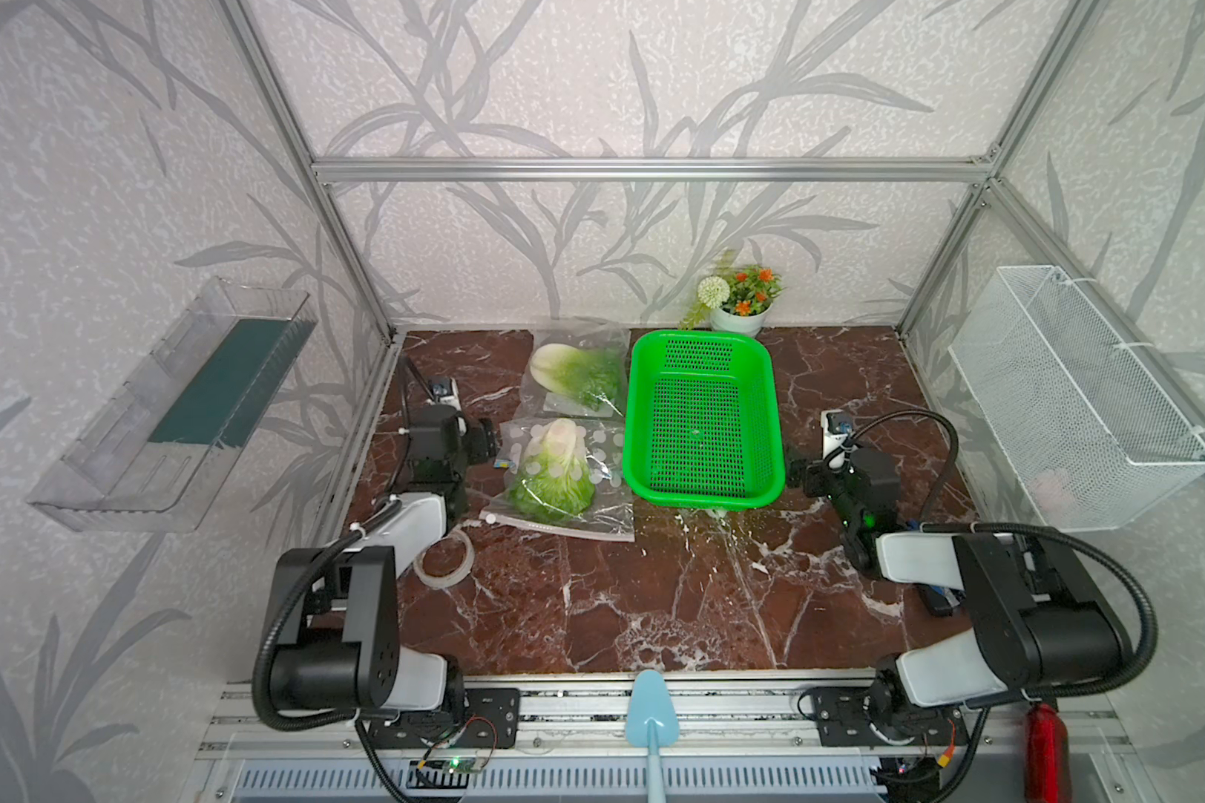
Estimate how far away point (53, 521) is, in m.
0.548
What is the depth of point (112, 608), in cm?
61.4
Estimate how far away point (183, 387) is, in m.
0.705
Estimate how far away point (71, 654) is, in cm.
56.9
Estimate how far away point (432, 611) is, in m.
0.848
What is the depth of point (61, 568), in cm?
56.2
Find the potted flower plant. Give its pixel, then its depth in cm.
(734, 301), 110.5 cm
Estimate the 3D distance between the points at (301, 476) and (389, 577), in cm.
61.8
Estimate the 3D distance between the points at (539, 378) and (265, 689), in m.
0.730
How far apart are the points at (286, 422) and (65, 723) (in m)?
0.464
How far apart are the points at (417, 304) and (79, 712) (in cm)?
83.7
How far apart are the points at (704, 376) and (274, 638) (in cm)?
86.2
